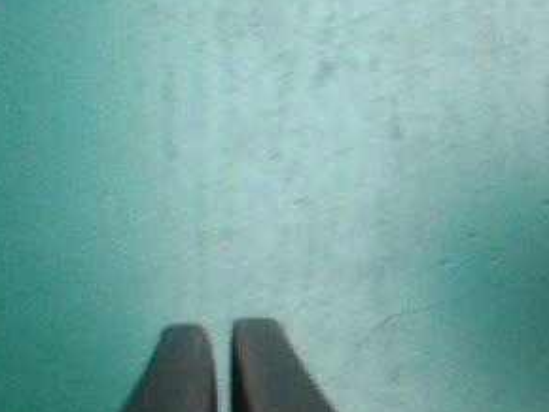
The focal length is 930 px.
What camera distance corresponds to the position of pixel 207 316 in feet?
1.01

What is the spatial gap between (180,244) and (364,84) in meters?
0.09

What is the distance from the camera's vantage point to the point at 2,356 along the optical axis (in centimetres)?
29.4

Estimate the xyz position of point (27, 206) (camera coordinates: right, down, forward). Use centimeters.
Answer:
(-8.1, 0.0, 30.2)

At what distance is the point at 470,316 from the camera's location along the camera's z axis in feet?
1.06

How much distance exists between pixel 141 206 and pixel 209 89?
0.05 meters

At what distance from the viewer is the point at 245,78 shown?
0.32 m

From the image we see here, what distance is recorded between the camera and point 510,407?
320 mm

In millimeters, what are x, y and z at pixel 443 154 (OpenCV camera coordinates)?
(58, -18, 328)

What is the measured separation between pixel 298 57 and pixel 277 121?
0.02 meters

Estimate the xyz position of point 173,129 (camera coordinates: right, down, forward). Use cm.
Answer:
(-3.4, -2.6, 31.3)

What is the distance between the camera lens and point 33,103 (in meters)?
0.31

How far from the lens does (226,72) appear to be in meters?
0.32

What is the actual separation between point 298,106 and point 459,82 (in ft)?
0.19

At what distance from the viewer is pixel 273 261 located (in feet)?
1.03

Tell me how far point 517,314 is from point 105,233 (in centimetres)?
14.0

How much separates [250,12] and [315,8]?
23 millimetres

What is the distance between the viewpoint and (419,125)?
32.8 cm
